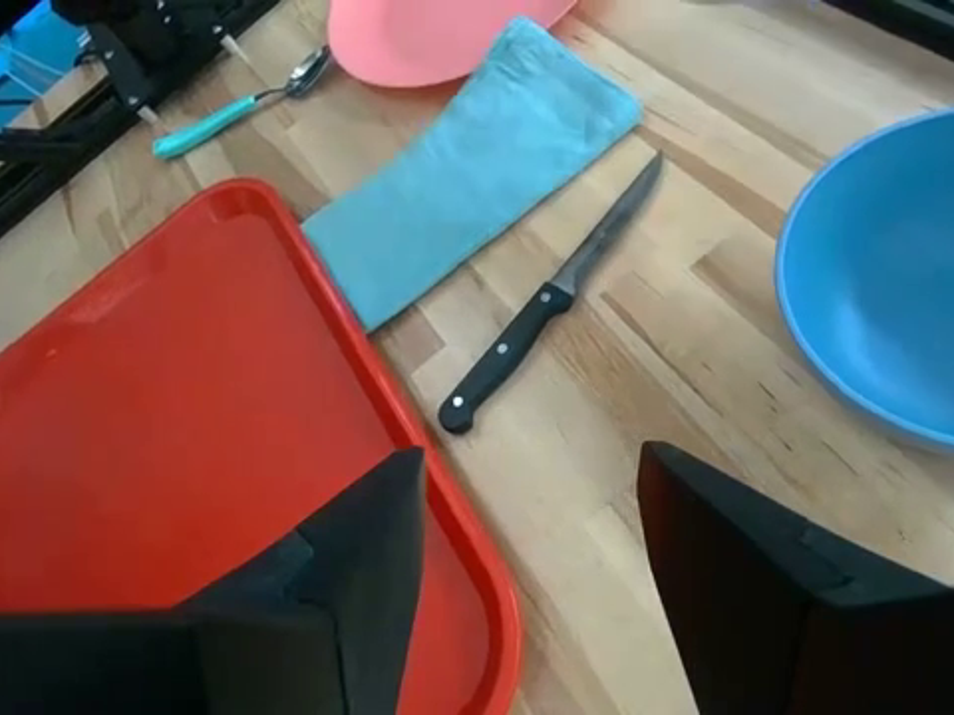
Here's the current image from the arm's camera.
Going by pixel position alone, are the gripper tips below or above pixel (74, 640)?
Above
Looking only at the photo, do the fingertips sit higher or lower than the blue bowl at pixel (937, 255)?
Lower
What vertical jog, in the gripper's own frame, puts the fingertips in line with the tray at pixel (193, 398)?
13.0cm down
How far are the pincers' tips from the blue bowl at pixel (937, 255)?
About 29.1cm
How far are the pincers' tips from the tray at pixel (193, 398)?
About 40.3cm
